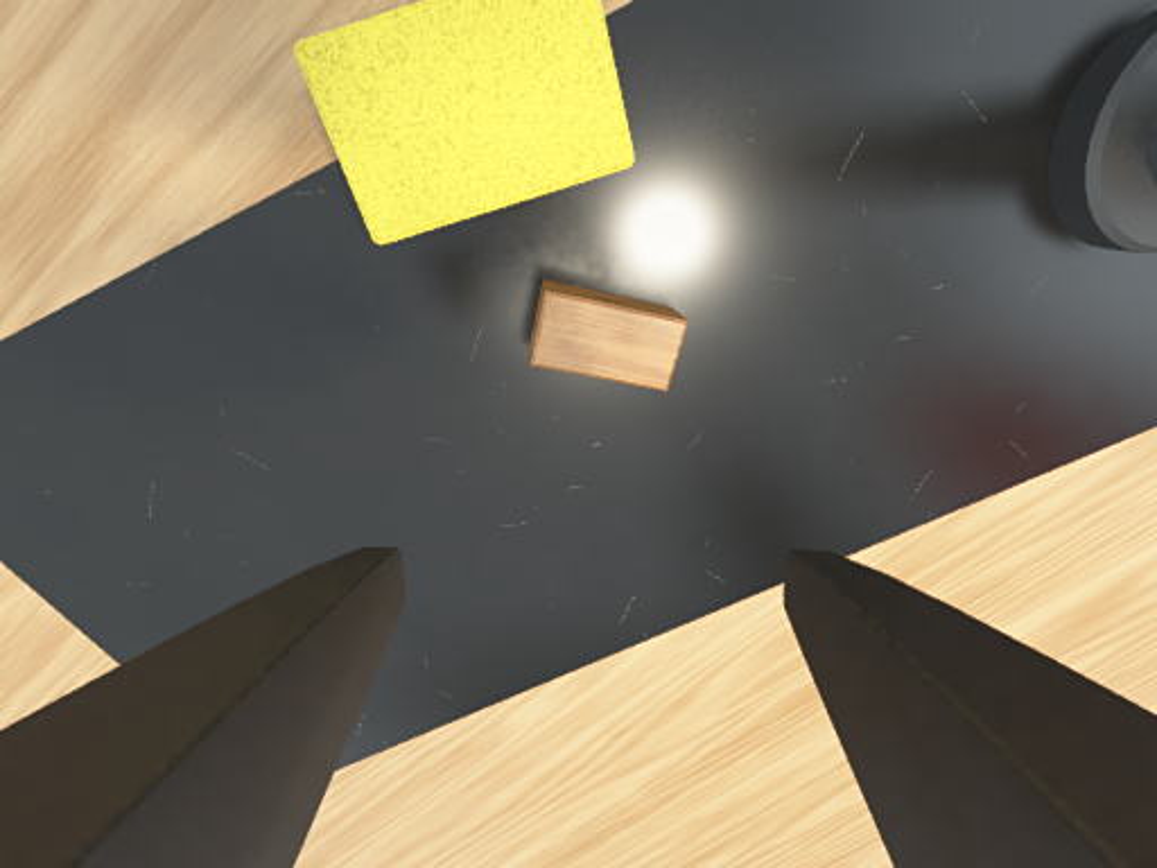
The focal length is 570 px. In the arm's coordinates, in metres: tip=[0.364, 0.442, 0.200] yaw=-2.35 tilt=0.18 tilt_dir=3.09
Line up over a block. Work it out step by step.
Block: pixel (606, 335)
Where the gripper would land: (555, 371)
Gap right in the image ~ 0.019 m
Gap up in the image ~ 0.023 m
Image right, in the arm's axes = (cos(yaw), sin(yaw)) = (cos(-2.35), sin(-2.35)) = (-0.703, -0.711)
Image up, in the arm's axes = (-sin(yaw), cos(yaw)) = (0.711, -0.703)
Move = gap right * image right + gap up * image up = 0.019 * (-0.703, -0.711) + 0.023 * (0.711, -0.703) = (0.003, -0.030) m
New position = tip + move = (0.364, 0.442) + (0.003, -0.030) = (0.367, 0.412) m
Distance to move = sqrt(0.003**2 + (-0.030)**2) = 0.030 m
Already lined up (within 0.02 m)? 0.030 >= 0.02, so no
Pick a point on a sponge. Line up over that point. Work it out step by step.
Sponge: pixel (466, 107)
Where the gripper would land: (555, 371)
Gap right in the image ~ -0.027 m
Gap up in the image ~ 0.097 m
Image right, in the arm's axes = (cos(yaw), sin(yaw)) = (cos(-2.35), sin(-2.35)) = (-0.703, -0.711)
Image up, in the arm's axes = (-sin(yaw), cos(yaw)) = (0.711, -0.703)
Move = gap right * image right + gap up * image up = -0.027 * (-0.703, -0.711) + 0.097 * (0.711, -0.703) = (0.088, -0.049) m
New position = tip + move = (0.364, 0.442) + (0.088, -0.049) = (0.452, 0.393) m
Distance to move = sqrt(0.088**2 + (-0.049)**2) = 0.101 m
Already lined up (within 0.02 m)? 0.101 >= 0.02, so no
